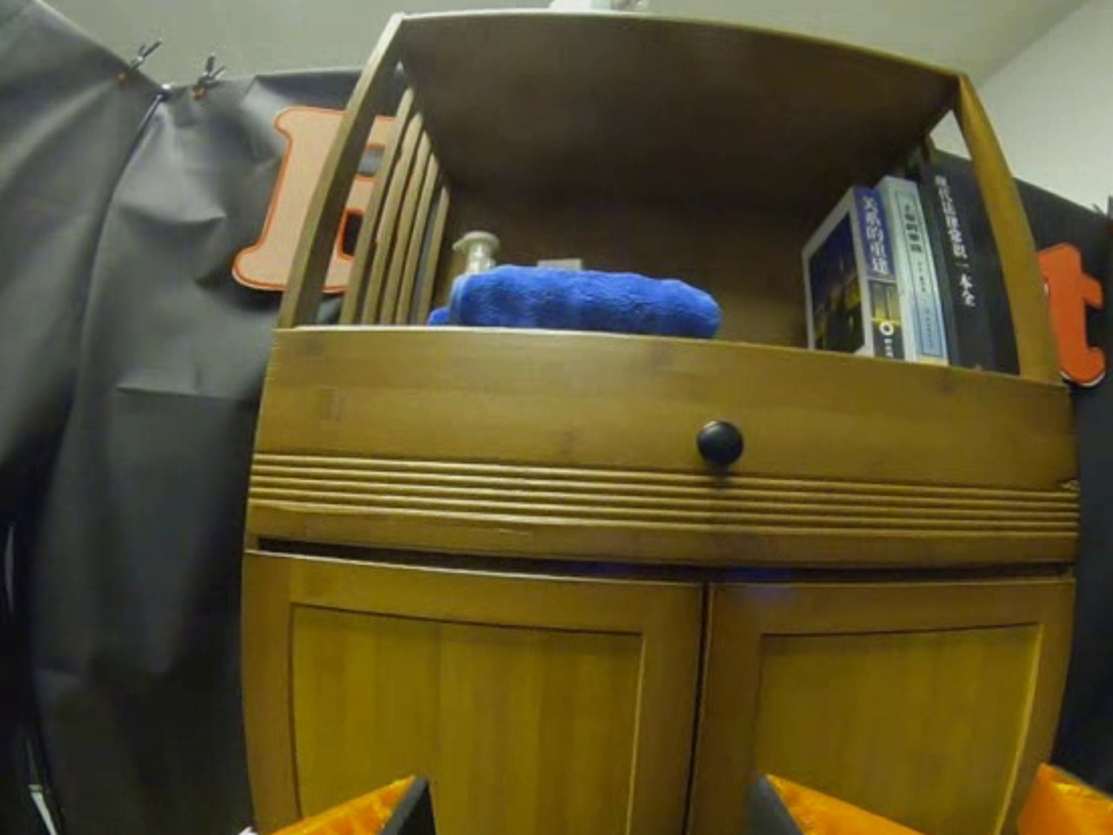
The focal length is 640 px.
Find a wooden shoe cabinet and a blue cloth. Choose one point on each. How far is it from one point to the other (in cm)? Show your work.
Wooden shoe cabinet: pixel (656, 456), depth: about 34.6 cm
Blue cloth: pixel (577, 299), depth: about 39.6 cm
Difference in the image plane: about 12.5 cm
Depth difference = 39.6 - 34.6 = 5.0 cm
Total distance = sqrt(difference in the image plane^2 + depth difference^2) = sqrt(12.5^2 + 5.0^2) = 13.5 cm
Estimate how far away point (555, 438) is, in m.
0.35
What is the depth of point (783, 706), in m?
0.34
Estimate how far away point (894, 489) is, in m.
0.34
